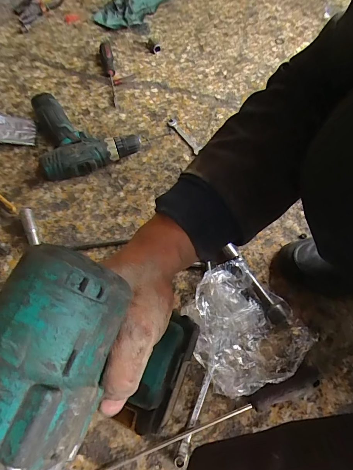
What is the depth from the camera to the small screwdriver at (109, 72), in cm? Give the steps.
Edge pixels: (105, 41), (115, 107)
Real size across the view ≈ 15.9 cm
Size in the image = sqrt((115 - 105)^2 + (107 - 41)^2) = 67 px
Focal length ≈ 290 px
Distance = focal length * real size / size in the image = 290 * 15.9 / 67 = 68.8 cm
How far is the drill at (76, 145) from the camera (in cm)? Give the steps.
Edge pixels: (31, 100), (140, 148)
Real size across the view ≈ 24.2 cm
Size in the image = sqrt((140 - 31)^2 + (148 - 100)^2) = 119 px
Distance = focal length * real size / size in the image = 290 * 24.2 / 119 = 59.0 cm
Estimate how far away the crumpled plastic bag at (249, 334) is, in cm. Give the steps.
Edge pixels: (199, 282), (292, 376)
Real size across the view ≈ 20.4 cm
Size in the image = sqrt((292 - 199)^2 + (376 - 282)^2) = 132 px
Distance = focal length * real size / size in the image = 290 * 20.4 / 132 = 44.8 cm
